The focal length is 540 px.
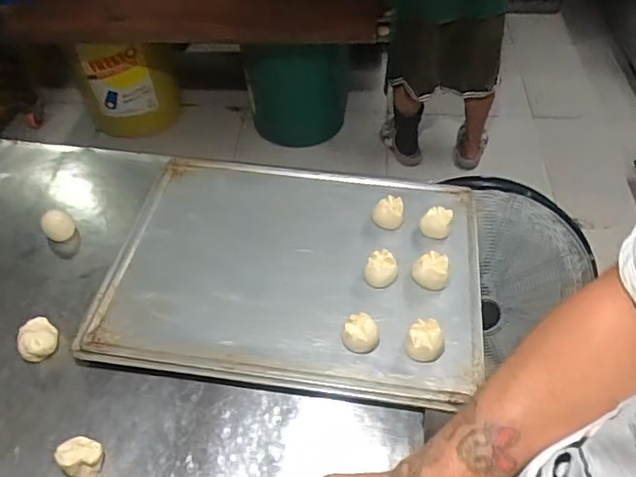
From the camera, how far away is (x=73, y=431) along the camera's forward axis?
58.0cm

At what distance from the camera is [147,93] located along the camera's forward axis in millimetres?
1964

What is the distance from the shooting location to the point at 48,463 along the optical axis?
1.816ft

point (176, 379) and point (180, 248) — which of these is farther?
point (180, 248)

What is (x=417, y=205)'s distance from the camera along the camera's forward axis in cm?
76.2

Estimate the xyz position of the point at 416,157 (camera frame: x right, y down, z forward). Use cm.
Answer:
(36.4, -30.0, 200.4)

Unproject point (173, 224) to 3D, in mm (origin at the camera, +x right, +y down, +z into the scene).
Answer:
(-196, -19, 737)

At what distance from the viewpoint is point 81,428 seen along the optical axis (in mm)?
582

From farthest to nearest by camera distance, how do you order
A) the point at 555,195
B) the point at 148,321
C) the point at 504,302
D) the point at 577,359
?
the point at 555,195 > the point at 504,302 > the point at 148,321 > the point at 577,359

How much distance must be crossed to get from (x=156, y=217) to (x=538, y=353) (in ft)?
1.716

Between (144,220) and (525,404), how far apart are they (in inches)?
21.30

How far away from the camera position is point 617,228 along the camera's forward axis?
180.1 cm

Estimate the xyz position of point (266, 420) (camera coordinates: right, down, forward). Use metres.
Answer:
(-0.055, 0.195, 0.585)

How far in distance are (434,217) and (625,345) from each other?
1.178ft

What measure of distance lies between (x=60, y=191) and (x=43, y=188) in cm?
2.7

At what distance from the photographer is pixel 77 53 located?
1820mm

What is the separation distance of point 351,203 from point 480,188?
1.631 ft

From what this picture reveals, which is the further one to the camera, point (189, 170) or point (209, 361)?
point (189, 170)

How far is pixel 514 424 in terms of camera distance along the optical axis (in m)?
0.393

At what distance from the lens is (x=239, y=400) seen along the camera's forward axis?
1.965ft

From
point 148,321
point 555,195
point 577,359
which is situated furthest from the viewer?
point 555,195

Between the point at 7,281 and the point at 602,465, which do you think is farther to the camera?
the point at 7,281

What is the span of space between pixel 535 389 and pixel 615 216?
1668 millimetres
